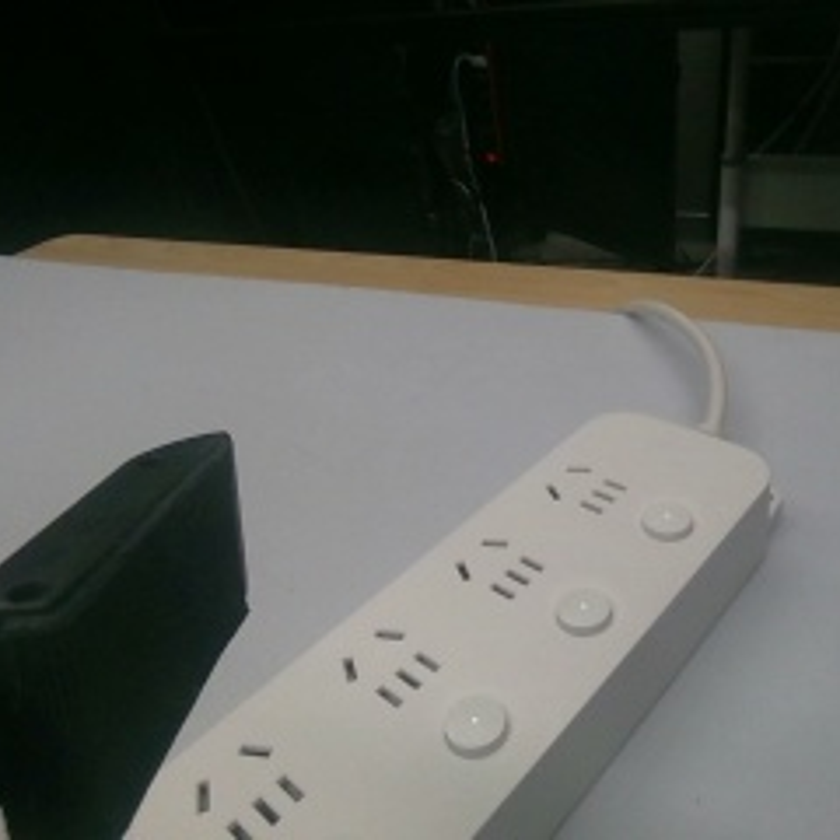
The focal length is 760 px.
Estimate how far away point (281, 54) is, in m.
1.55
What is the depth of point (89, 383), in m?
0.41
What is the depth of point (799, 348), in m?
0.36
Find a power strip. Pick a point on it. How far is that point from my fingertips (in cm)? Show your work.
Where the fingertips would meet: at (535, 464), depth: about 11.2 cm
Power strip: at (505, 638), depth: about 19.3 cm
Ahead = object depth - fingertip depth = 19.3 - 11.2 = 8.1 cm
Right of the fingertips: about -0.1 cm
Down from the fingertips: about 4.9 cm
Distance = sqrt(ahead^2 + right^2 + down^2) = sqrt(8.1^2 + (-0.1)^2 + 4.9^2) = 9.5 cm
